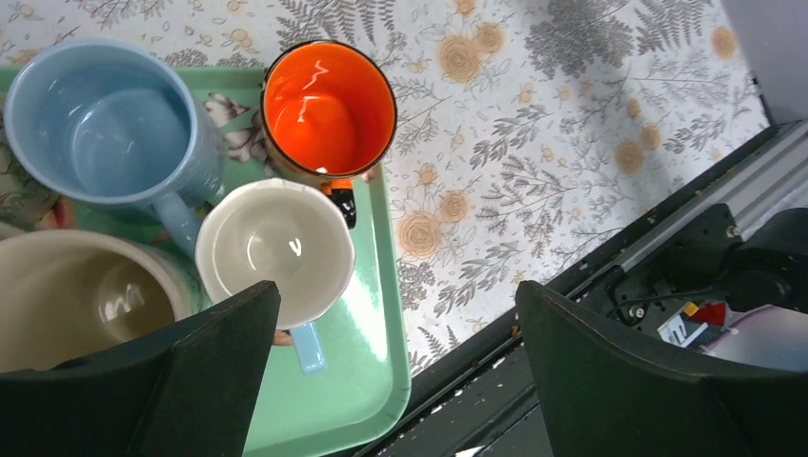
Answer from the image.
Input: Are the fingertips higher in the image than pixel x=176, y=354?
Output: Yes.
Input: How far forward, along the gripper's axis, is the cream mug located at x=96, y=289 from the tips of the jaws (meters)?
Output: Close to 0.068 meters.
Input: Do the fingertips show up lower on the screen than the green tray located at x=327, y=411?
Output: No.
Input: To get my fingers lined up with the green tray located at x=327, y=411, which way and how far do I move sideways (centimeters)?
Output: It's 6.3 centimeters left.
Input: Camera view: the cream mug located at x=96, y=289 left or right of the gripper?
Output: That's left.
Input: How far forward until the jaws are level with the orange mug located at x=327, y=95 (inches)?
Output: Roughly 8.5 inches ahead of the tips.
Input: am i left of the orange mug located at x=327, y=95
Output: no
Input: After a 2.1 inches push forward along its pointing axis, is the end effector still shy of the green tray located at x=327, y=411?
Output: no
